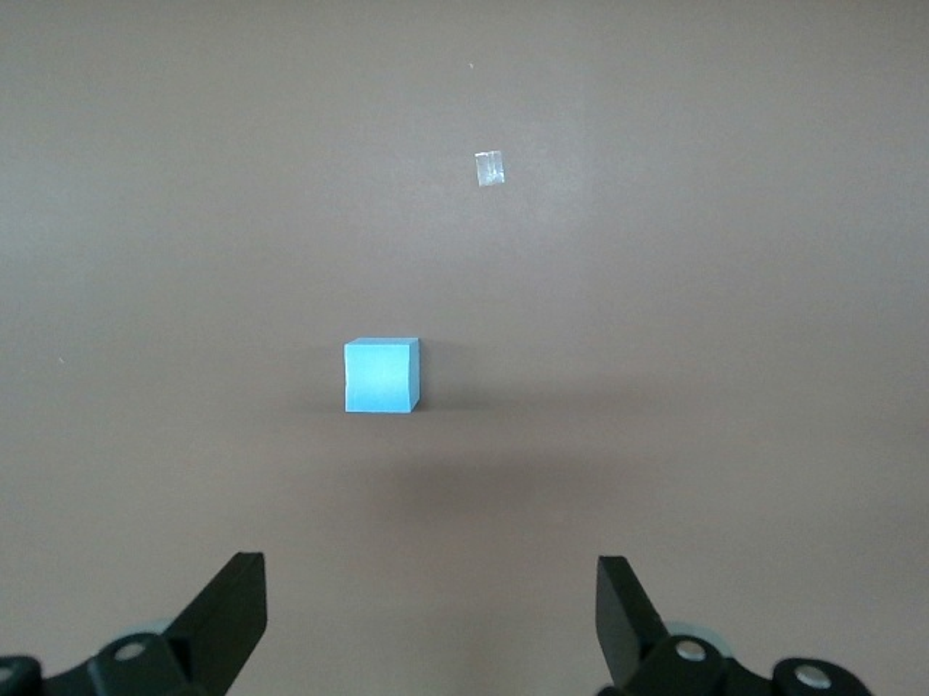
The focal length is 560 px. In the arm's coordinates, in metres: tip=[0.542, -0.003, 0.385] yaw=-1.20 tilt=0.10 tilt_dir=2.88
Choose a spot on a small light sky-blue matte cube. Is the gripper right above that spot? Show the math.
Small light sky-blue matte cube: at (382, 366)
Where the gripper would land: (482, 351)
Error right in the picture ≈ -0.086 m
Error up in the picture ≈ -0.003 m
Picture right, in the arm's axes = (cos(yaw), sin(yaw)) = (cos(-1.20), sin(-1.20)) = (0.362, -0.932)
Picture up, in the arm's axes = (-sin(yaw), cos(yaw)) = (0.932, 0.362)
Move = error right × picture right + error up × picture up = -0.086 × (0.362, -0.932) + (-0.003) × (0.932, 0.362) = (-0.034, 0.079) m
Goal = tip + move = (0.542, -0.003) + (-0.034, 0.079) = (0.508, 0.076) m
Length of the move = √((-0.034)² + 0.079²) = 0.086 m
Lined up (within 0.02 m)? 0.086 ≥ 0.02, so no
